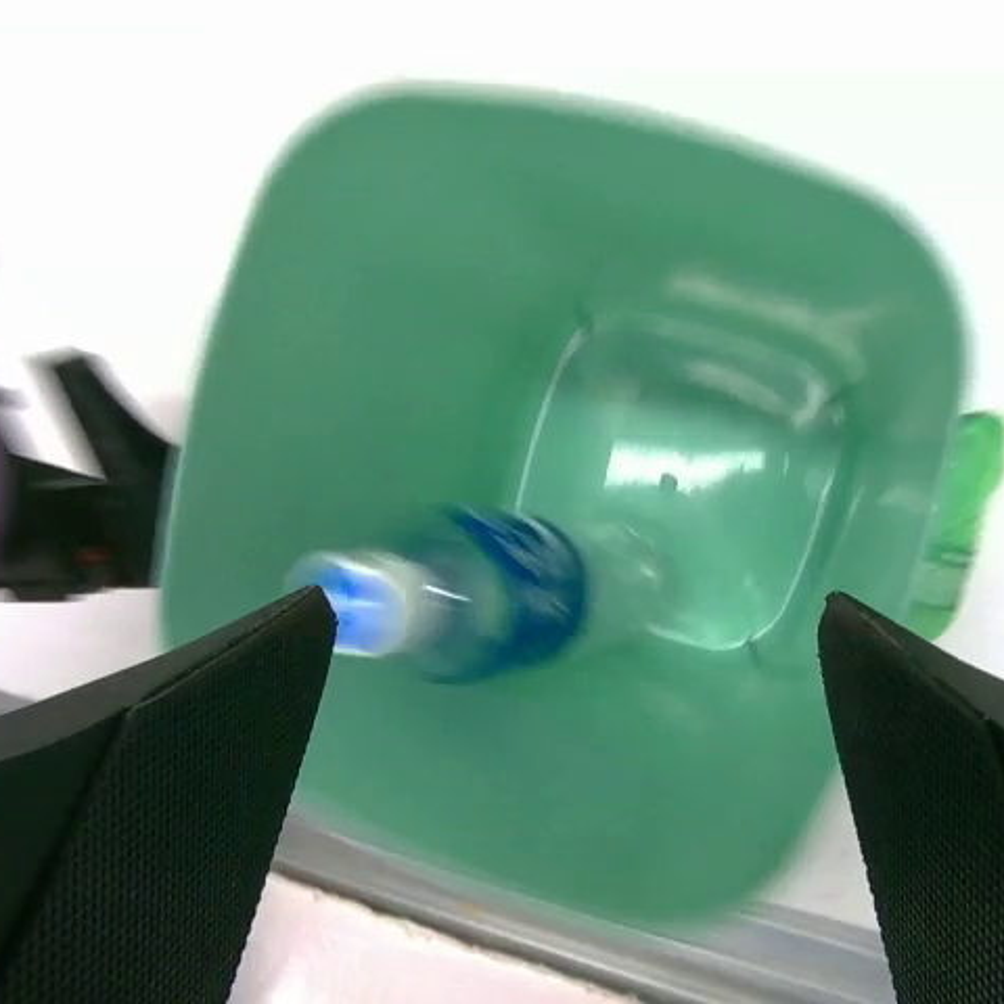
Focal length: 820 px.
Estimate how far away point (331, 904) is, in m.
0.533
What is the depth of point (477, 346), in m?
0.383
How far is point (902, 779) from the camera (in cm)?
10.7
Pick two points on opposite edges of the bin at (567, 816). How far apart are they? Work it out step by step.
True span: about 21.0 cm
Opposite edges: (431, 860), (668, 124)
Span in the image = sqrt((668 - 431)^2 + (860 - 124)^2) = 773 px
